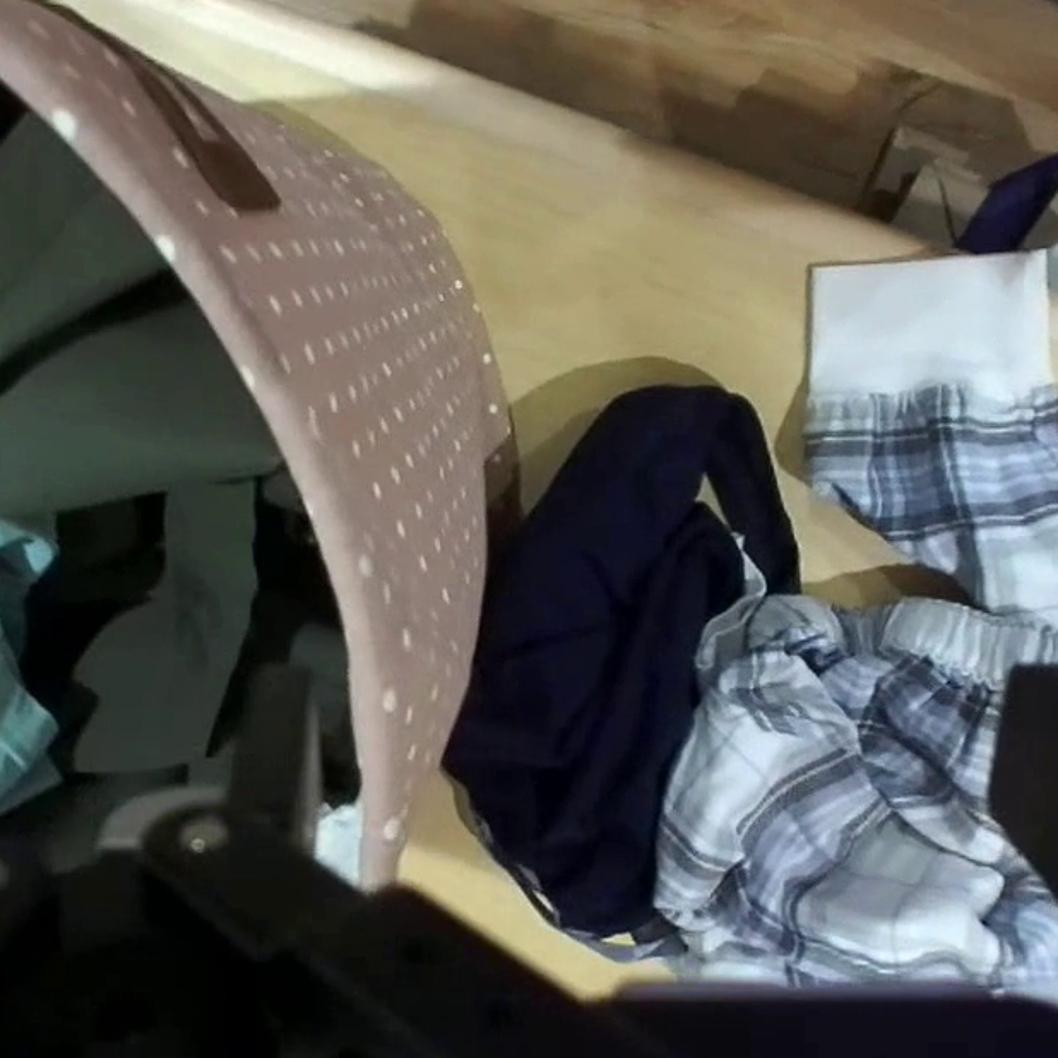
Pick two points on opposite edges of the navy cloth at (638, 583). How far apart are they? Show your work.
Actual span ≈ 27.4 cm
Edge pixels: (513, 878), (721, 390)
Apparent span = √((721 − 513)² + (878 − 390)²) = 530 px
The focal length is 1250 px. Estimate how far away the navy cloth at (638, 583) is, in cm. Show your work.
Distance = focal length × actual span / apparent span = 1250 × 27.4 / 530 = 64.6 cm
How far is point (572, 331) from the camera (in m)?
0.680
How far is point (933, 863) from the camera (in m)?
0.640
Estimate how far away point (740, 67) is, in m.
1.070
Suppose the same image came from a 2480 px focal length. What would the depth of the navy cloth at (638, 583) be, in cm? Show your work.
Distance = focal length × actual span / apparent span = 2480 × 27.4 / 530 = 128.2 cm
